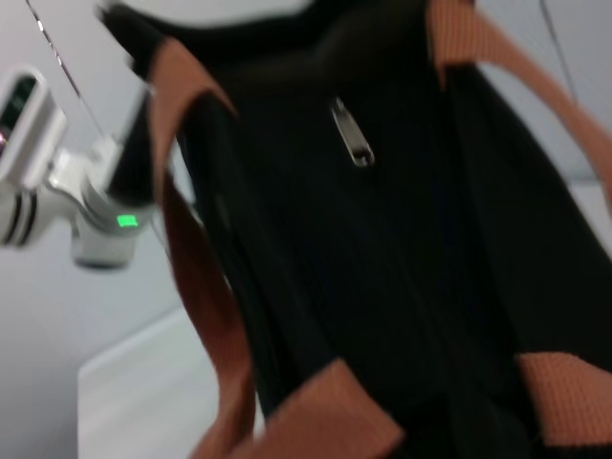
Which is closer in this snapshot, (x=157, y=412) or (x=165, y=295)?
(x=157, y=412)

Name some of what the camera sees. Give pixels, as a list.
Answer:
- bag [411,249]
- handles [206,287]

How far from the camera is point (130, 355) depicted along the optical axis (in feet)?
2.651

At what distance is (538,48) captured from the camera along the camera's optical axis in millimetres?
654

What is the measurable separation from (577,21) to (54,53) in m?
0.639

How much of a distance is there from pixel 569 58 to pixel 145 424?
59.9 centimetres

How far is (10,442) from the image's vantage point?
810 mm

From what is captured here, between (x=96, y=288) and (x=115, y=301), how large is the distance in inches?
1.30

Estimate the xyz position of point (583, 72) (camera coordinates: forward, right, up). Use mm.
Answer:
(634, 294, 172)

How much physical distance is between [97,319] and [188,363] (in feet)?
0.709

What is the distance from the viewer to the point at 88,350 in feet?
2.743

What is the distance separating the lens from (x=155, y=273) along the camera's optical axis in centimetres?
86.0

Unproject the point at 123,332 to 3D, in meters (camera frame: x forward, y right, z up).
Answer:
(0.850, -0.275, -0.148)

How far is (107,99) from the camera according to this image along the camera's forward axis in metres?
0.805

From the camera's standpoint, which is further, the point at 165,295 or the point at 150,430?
the point at 165,295

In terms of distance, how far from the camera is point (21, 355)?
2.632 feet

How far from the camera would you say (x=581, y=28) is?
61.8 centimetres
